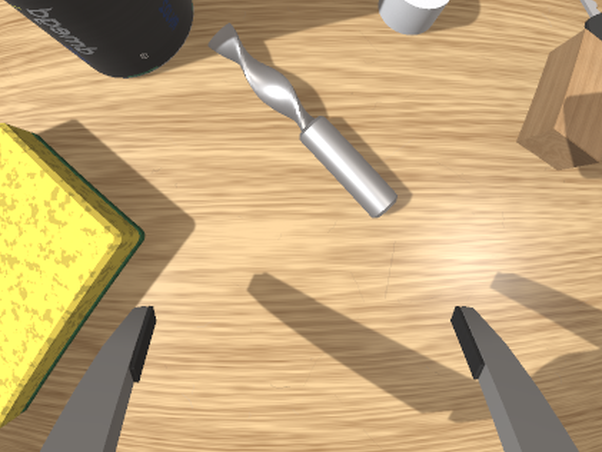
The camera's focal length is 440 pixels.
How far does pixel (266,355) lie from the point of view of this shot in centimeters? Approx. 17.1 cm.
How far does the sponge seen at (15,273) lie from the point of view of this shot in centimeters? Approx. 14.0 cm.
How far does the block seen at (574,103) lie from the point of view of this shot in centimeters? Approx. 14.1 cm.
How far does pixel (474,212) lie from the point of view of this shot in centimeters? Approx. 17.2 cm.
